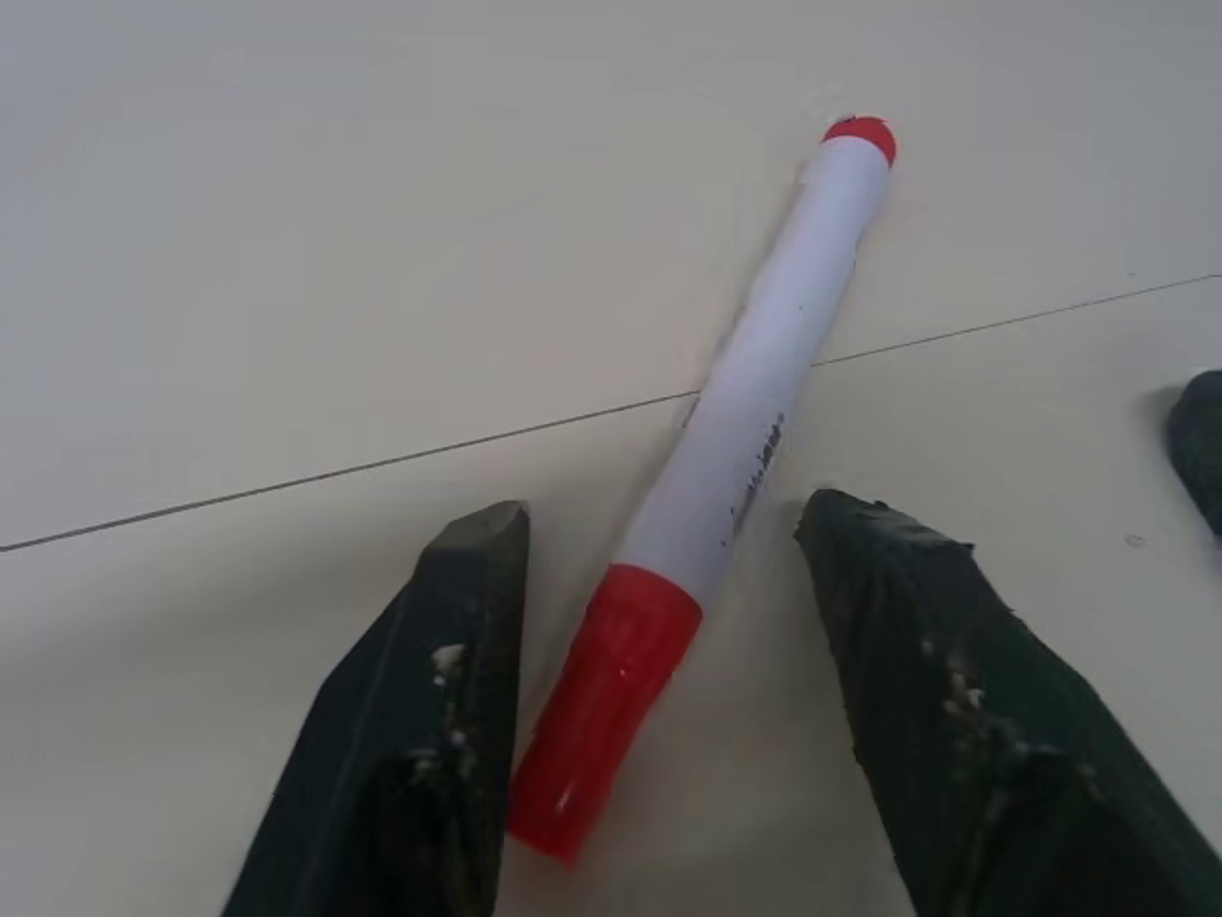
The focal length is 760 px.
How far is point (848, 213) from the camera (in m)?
0.124
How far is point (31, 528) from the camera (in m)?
0.102
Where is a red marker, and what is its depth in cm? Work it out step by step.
Position in the image: (755, 449)
Endpoints: (666, 464), (749, 506)
Size in pixels = √((749 − 666)² + (506 − 464)²) = 93 px
Real size ≈ 1.3 cm
Depth = focal length × real size / size in pixels = 760 × 1.3 / 93 = 10.6 cm
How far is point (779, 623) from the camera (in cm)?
10.3
